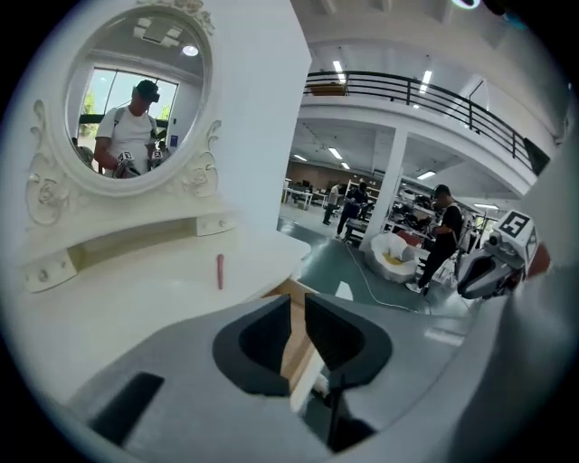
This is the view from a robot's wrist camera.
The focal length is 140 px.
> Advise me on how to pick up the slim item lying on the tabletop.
Grip it gently around the middle.
> Which one is farther, camera-wise: pixel (191, 163) or pixel (359, 262)? Answer in JSON.
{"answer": "pixel (359, 262)"}
> Looking at this photo, what's the depth of the pink stick near (220, 271) (centimeters)? Answer in JSON.
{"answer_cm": 31}
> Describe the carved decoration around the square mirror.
The mirror is oval, with scroll-like carvings.
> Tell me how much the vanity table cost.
I can't tell the vanity table's price from a photo.
> What is the true 3D distance from the pink stick near (220, 271) to pixel (370, 221) (centimeters)? Answer in JSON.
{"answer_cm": 282}
